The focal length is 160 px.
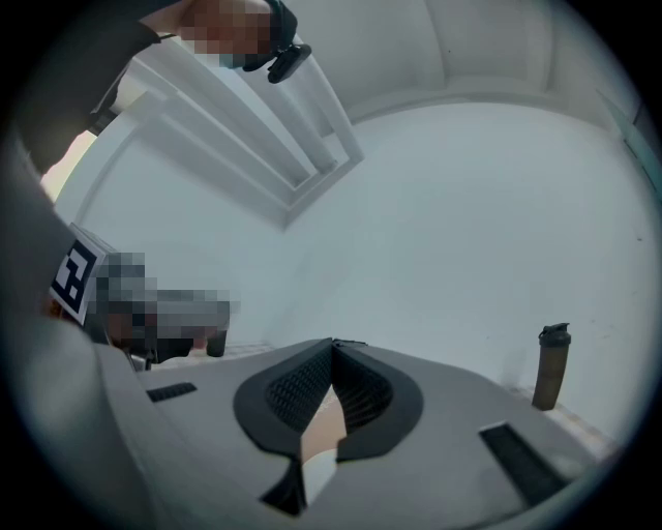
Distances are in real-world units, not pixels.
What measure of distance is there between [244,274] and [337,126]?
931mm

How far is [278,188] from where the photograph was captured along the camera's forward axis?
980 millimetres

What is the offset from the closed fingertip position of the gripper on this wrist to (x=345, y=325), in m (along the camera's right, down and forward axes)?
(0.064, 0.201, 0.506)

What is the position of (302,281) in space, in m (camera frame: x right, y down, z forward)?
(-0.152, 0.091, 0.793)

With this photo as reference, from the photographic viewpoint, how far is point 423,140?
0.675 m

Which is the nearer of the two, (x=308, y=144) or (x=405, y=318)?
(x=405, y=318)

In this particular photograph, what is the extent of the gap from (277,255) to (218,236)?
1.205ft

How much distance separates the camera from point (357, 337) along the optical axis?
57.3 cm

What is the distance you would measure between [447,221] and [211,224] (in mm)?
1041

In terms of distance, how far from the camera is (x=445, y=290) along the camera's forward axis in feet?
1.548

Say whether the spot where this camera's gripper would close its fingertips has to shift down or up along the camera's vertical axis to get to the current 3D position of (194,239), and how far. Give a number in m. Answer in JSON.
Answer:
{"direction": "up", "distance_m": 0.160}

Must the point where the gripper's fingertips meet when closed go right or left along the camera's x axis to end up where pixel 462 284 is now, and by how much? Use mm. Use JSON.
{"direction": "right", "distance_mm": 459}

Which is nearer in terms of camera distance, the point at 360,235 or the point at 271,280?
the point at 360,235

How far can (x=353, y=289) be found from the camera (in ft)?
2.116

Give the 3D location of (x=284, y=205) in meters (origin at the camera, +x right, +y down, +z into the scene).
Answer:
(-0.325, -0.401, 1.019)

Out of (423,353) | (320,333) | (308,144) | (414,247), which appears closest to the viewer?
(423,353)

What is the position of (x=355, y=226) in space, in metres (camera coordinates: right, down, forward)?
(0.111, -0.179, 0.733)

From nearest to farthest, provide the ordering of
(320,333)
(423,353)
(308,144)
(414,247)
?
1. (423,353)
2. (414,247)
3. (320,333)
4. (308,144)

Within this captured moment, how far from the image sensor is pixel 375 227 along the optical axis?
67.6cm

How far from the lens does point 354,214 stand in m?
0.755

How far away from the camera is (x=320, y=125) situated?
1.067m

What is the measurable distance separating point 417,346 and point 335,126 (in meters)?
1.069

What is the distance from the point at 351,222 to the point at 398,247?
0.271 meters

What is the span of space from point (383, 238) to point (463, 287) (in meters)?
0.363

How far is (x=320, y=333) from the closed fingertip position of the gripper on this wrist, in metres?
0.608

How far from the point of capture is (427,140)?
2.175 feet
